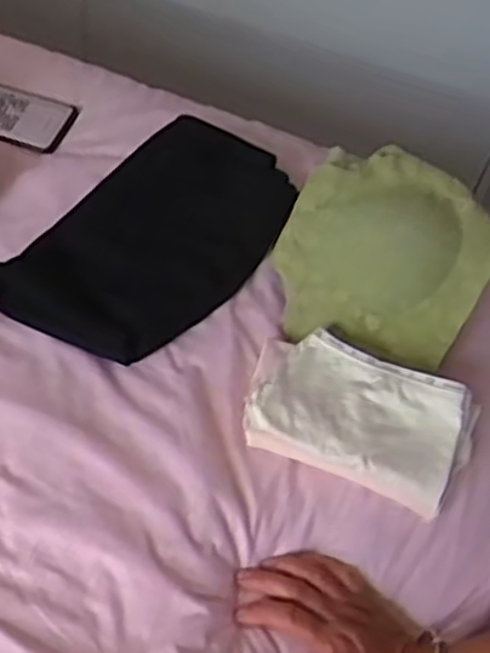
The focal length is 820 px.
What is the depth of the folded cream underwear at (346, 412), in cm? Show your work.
Endpoints: (253, 371), (467, 461)
Real span ~ 18.8 cm
Span in pixels = sqrt((467 - 253)**2 + (461 - 371)**2) = 232 px
Distance = focal length * real span / span in pixels = 820 * 18.8 / 232 = 66.4 cm
